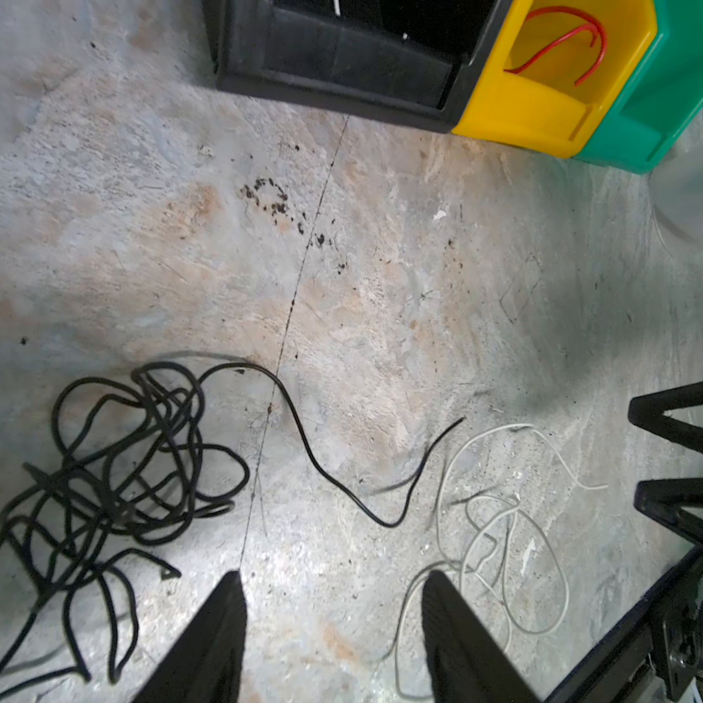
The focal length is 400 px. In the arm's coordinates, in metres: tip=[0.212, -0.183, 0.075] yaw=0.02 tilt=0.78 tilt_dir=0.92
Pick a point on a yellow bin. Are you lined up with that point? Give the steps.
Yellow bin: at (530, 108)
Going straight down, the gripper lands at: (234, 521)
Gap right in the image ≈ 0.147 m
Gap up in the image ≈ 0.192 m
Image right, in the arm's axes = (cos(yaw), sin(yaw)) = (cos(0.02), sin(0.02)) = (1.000, 0.020)
Image up, in the arm's axes = (-sin(yaw), cos(yaw)) = (-0.020, 1.000)
Move = gap right × image right + gap up × image up = 0.147 × (1.000, 0.020) + 0.192 × (-0.020, 1.000) = (0.143, 0.195) m
Target = tip + move = (0.212, -0.183) + (0.143, 0.195) = (0.355, 0.012) m
Length of the move = √(0.143² + 0.195²) = 0.242 m
Lined up (within 0.02 m)? 0.242 ≥ 0.02, so no
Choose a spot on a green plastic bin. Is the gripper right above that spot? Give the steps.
Green plastic bin: at (675, 81)
Going straight down, the gripper lands at: (234, 521)
Gap right in the image ≈ 0.312 m
Gap up in the image ≈ 0.268 m
Image right, in the arm's axes = (cos(yaw), sin(yaw)) = (cos(0.02), sin(0.02)) = (1.000, 0.020)
Image up, in the arm's axes = (-sin(yaw), cos(yaw)) = (-0.020, 1.000)
Move = gap right × image right + gap up × image up = 0.312 × (1.000, 0.020) + 0.268 × (-0.020, 1.000) = (0.307, 0.274) m
Target = tip + move = (0.212, -0.183) + (0.307, 0.274) = (0.519, 0.091) m
Length of the move = √(0.307² + 0.274²) = 0.411 m
Lined up (within 0.02 m)? 0.411 ≥ 0.02, so no
